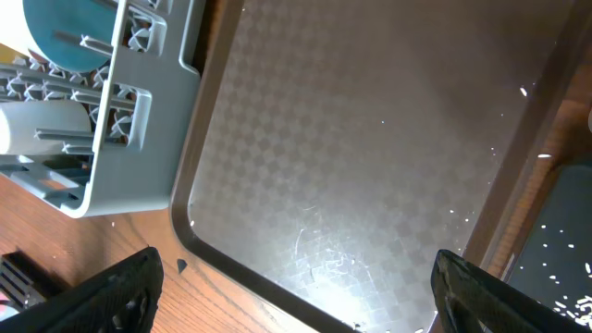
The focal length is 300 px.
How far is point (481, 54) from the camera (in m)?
0.226
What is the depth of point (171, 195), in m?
0.343
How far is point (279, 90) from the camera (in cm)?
29.7
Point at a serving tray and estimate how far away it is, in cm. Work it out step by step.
Location: (371, 139)
Opposite edges: (180, 166), (529, 166)
Apparent size = 529 - 180 = 349 px
True size: about 32.2 cm
Depth = focal length * true size / apparent size = 300 * 32.2 / 349 = 27.7 cm
